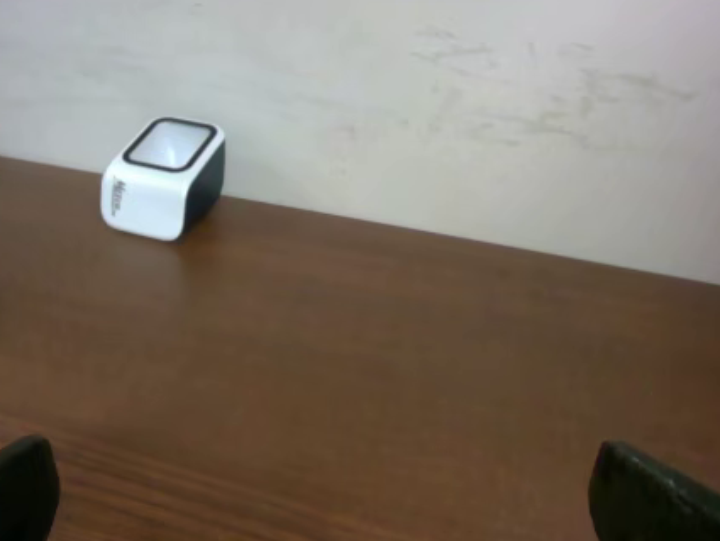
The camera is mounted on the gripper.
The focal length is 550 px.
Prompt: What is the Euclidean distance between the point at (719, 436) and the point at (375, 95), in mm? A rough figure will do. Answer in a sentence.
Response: A string stretched from the point at (719, 436) to the point at (375, 95) would measure 419 mm.

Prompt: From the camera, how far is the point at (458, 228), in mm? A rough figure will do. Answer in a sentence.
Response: In camera coordinates, the point at (458, 228) has a depth of 632 mm.

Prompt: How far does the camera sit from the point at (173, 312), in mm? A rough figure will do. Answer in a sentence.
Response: From where the picture was taken, the point at (173, 312) is about 427 mm away.

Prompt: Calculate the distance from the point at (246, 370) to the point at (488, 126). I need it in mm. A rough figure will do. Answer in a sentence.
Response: The point at (488, 126) lies at a distance from the point at (246, 370) of about 362 mm.

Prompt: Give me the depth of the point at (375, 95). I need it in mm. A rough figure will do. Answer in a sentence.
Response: Seen from the camera, the point at (375, 95) lies at a depth of 576 mm.

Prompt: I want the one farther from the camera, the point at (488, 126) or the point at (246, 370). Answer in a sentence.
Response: Of the point at (488, 126) and the point at (246, 370), the more remote from the camera is the point at (488, 126).

